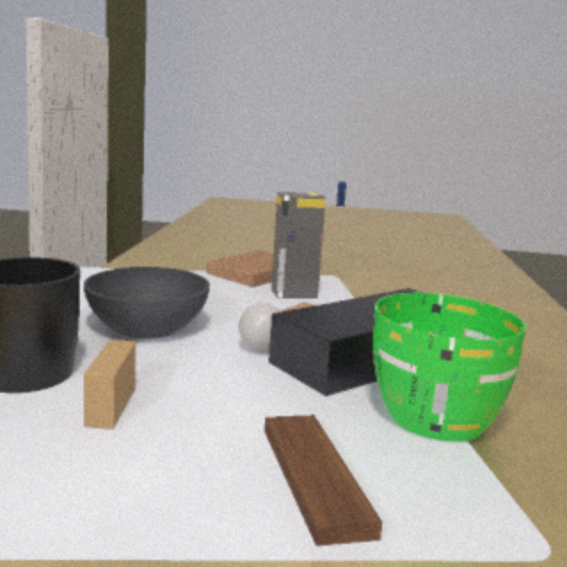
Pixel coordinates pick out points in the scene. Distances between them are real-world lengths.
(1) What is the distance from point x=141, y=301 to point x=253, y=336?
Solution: 9.4 centimetres
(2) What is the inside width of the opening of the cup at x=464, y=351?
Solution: 9.0 centimetres
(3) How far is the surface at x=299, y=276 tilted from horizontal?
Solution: 90°
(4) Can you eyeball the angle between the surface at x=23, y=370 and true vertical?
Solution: 7°
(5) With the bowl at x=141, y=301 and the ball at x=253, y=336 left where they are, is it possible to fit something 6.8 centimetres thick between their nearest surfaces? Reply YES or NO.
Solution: NO
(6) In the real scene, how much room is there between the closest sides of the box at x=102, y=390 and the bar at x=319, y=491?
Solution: 9.2 centimetres
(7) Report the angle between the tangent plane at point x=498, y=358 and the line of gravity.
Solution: 2°
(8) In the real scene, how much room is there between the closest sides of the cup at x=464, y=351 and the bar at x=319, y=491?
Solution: 4.9 centimetres
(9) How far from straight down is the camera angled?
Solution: 74°
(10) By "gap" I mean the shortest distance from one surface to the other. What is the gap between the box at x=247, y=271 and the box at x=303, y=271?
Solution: 1.9 centimetres
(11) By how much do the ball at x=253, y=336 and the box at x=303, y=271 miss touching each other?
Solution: 12.6 centimetres
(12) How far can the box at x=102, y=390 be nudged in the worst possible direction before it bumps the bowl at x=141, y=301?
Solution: 7.0 centimetres
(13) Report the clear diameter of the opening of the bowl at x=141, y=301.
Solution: 10.5 centimetres
